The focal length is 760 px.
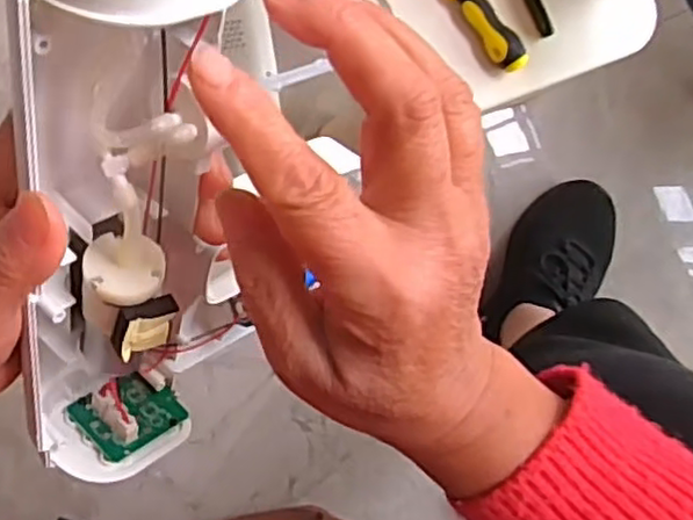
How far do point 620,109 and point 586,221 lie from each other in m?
0.15

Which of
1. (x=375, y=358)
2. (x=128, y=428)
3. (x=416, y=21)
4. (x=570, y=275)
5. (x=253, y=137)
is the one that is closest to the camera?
(x=253, y=137)

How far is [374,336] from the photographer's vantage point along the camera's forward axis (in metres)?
0.21

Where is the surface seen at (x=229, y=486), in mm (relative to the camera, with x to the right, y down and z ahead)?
(-121, 234, 787)

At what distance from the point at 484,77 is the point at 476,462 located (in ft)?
1.20

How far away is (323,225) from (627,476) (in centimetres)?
14.9

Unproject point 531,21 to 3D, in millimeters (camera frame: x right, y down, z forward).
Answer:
(134, -174, 565)

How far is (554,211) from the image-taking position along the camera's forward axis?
0.77m

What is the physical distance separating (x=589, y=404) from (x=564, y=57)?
0.36 m

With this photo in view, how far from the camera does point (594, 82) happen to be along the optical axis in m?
0.83

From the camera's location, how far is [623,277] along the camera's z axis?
2.687 feet

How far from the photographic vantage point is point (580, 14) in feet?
1.89

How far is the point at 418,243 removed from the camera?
21.4 cm

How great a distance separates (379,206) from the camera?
0.21 m

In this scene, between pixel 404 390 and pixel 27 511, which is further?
pixel 27 511

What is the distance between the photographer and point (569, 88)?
82.6 centimetres

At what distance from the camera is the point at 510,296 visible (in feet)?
2.45

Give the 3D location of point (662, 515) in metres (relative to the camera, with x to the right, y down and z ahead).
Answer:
(0.106, 0.086, 0.270)

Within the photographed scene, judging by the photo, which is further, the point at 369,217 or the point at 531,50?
the point at 531,50

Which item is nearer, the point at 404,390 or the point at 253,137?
the point at 253,137

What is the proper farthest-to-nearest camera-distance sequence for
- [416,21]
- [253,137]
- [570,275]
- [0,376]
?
[570,275] → [416,21] → [0,376] → [253,137]

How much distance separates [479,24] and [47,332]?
0.39 metres

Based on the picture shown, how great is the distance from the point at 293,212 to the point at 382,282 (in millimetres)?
31
